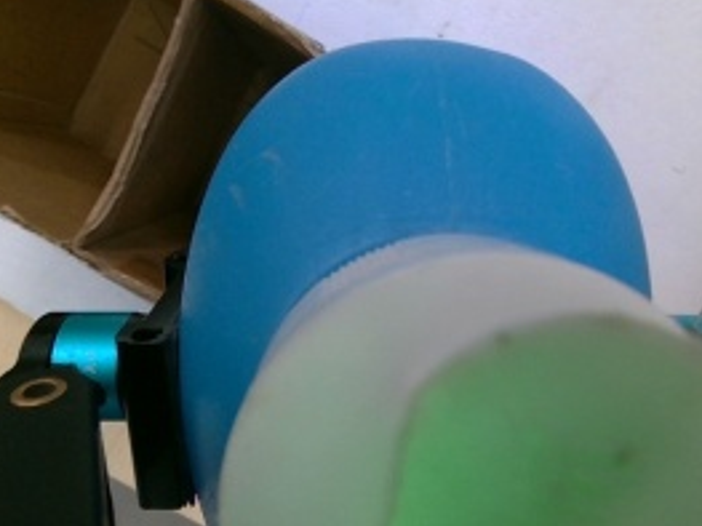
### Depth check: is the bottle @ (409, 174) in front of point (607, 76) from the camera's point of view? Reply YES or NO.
YES

